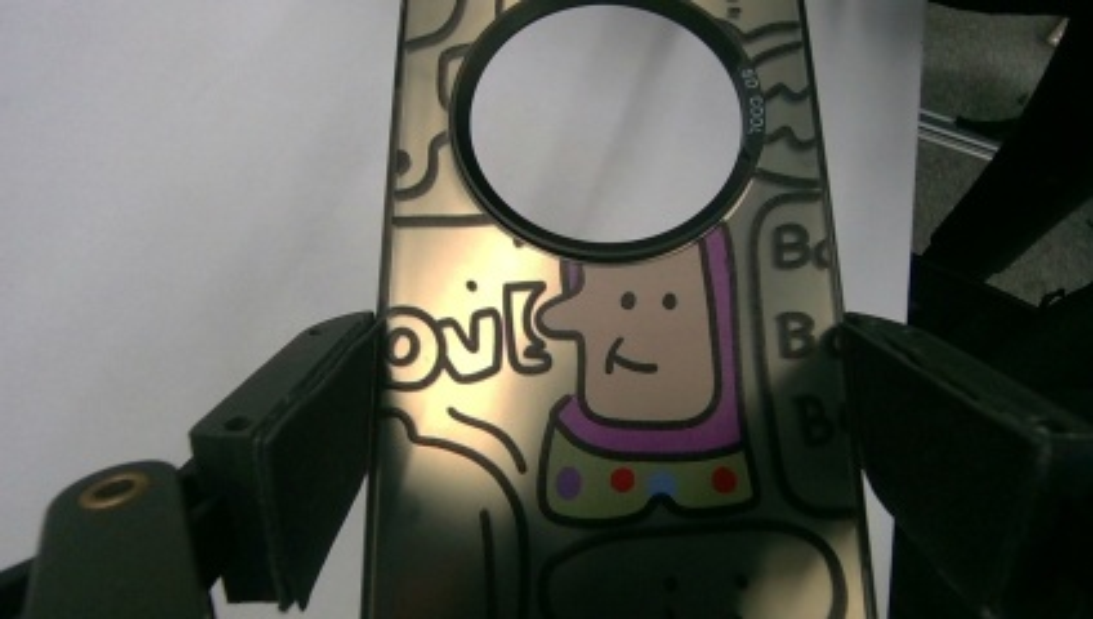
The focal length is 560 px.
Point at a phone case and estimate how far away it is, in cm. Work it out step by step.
Location: (617, 475)
Endpoints: (380, 309), (839, 309)
Size in the image = 839 - 380 = 459 px
Real size ≈ 7.2 cm
Depth = focal length * real size / size in the image = 560 * 7.2 / 459 = 8.8 cm
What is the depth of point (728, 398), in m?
0.083
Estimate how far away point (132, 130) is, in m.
0.209
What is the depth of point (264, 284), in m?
0.187
